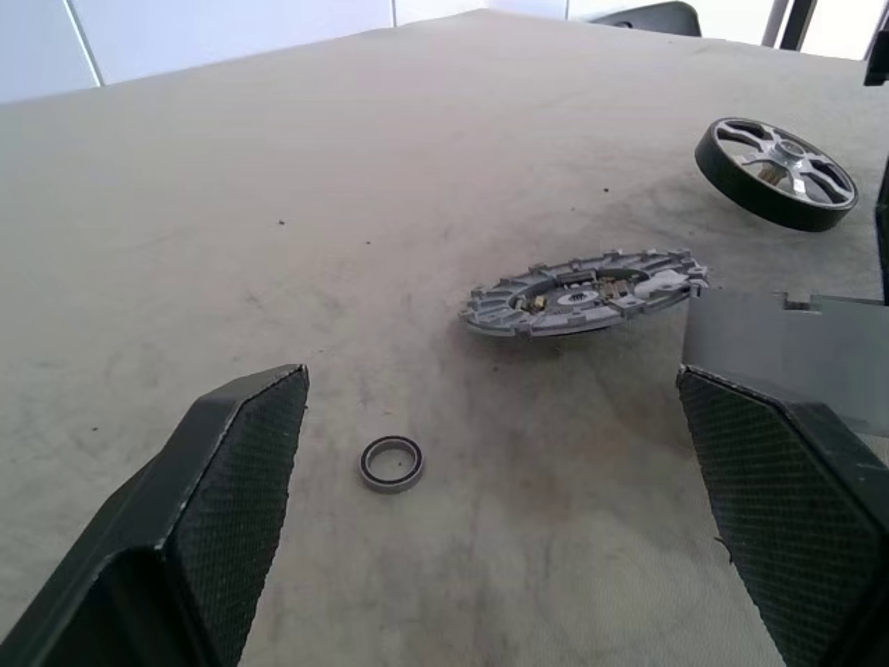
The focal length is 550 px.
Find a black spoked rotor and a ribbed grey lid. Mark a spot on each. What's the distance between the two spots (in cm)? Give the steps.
Black spoked rotor: pixel (774, 171), depth ≈ 26.8 cm
Ribbed grey lid: pixel (582, 292), depth ≈ 20.8 cm
Gap across the image ≈ 13.0 cm
Depth gap = 26.8 - 20.8 = 6.0 cm
Straight-line distance = √(gap across the image² + depth gap²) = √(13.0² + 6.0²) = 14.3 cm
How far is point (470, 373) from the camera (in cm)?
19.7
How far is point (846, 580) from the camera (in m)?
0.061
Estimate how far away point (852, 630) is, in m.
0.061
